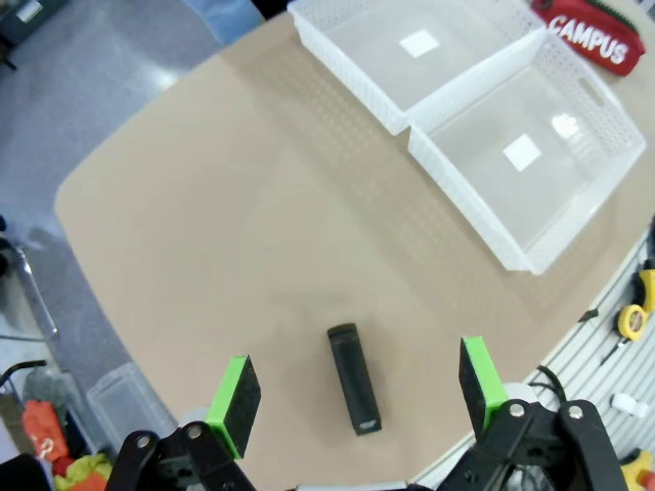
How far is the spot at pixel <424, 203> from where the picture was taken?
Approx. 16.8 in.
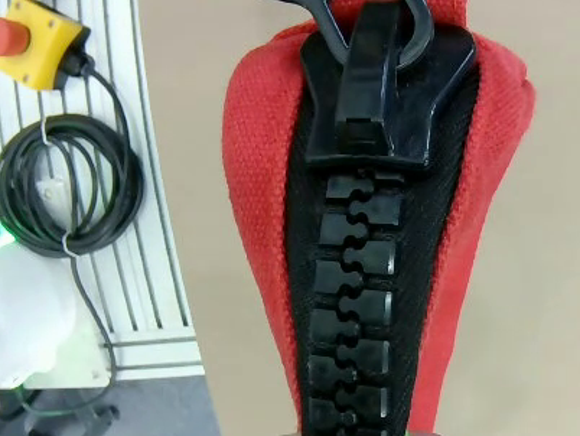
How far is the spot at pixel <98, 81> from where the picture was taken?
Approx. 20.0 in.
